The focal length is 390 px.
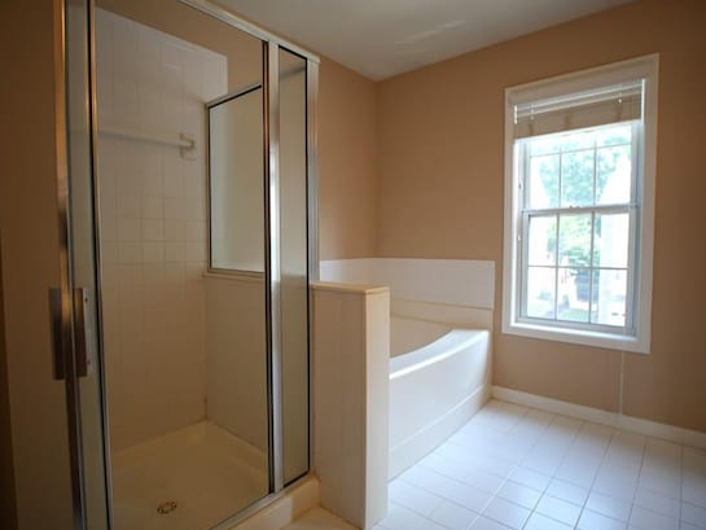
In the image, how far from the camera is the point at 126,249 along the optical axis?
2007 mm

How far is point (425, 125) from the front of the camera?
3091mm

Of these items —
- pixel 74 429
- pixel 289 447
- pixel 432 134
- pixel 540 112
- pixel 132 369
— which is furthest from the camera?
pixel 432 134

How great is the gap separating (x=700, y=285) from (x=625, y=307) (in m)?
0.37

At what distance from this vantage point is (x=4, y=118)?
109cm

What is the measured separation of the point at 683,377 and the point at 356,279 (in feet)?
7.02

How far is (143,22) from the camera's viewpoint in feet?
6.54

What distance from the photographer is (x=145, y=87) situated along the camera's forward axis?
6.67ft

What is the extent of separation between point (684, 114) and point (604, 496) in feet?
6.57

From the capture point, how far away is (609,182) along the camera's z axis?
95.6 inches

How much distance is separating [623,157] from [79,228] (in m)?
2.78

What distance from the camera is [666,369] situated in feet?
7.36

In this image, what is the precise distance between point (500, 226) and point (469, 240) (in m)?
0.25

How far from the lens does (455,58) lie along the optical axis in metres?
2.90

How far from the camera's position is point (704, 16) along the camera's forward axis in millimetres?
2079

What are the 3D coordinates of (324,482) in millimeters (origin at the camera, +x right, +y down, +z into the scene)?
(-124, 939, 1663)

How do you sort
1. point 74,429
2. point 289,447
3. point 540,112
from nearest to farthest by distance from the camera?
point 74,429 → point 289,447 → point 540,112

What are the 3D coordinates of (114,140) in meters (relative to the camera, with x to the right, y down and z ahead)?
(-1.21, -0.63, 1.92)

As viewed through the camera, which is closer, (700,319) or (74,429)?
(74,429)

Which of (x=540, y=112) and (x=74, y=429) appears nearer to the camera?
(x=74, y=429)

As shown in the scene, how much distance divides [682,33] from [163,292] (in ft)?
10.4

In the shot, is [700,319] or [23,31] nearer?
[23,31]

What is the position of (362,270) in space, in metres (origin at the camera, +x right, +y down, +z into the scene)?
(0.07, 0.04, 3.29)
